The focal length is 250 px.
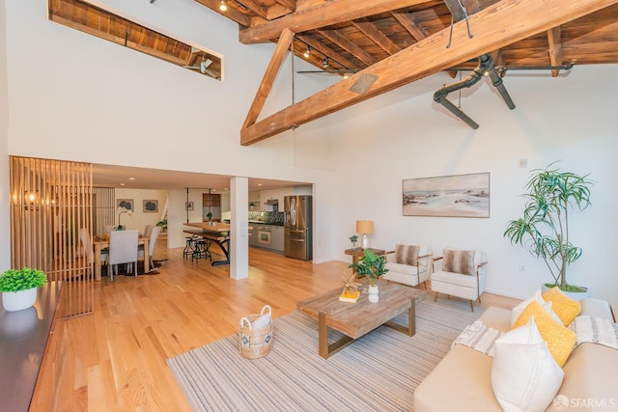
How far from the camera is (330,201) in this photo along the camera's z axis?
716 centimetres

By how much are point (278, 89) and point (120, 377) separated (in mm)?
5460

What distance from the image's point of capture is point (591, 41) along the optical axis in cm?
298

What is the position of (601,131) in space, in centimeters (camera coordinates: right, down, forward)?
(418, -106, 362)

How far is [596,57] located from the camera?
3143mm

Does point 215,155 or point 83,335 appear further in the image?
point 215,155

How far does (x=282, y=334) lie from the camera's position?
304 centimetres

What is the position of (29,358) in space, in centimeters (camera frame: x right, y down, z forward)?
(-142, 78, 129)

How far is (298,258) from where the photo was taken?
23.8 ft

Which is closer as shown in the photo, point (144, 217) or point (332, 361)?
point (332, 361)

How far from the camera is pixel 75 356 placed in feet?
8.41

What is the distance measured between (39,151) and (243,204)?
9.98 ft

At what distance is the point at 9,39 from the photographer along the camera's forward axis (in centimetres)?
299

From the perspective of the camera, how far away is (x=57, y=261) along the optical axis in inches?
141

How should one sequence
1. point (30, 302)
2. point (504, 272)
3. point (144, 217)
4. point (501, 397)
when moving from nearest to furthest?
point (501, 397), point (30, 302), point (504, 272), point (144, 217)

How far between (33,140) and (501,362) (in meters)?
5.10

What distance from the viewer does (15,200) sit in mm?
3064

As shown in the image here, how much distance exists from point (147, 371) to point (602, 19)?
18.9 ft

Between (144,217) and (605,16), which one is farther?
(144,217)

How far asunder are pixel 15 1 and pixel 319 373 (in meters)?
5.48

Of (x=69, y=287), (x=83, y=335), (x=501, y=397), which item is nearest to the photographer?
(x=501, y=397)

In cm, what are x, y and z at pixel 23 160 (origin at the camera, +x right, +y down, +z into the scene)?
(-362, -58, 321)

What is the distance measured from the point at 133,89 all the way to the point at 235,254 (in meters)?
3.34
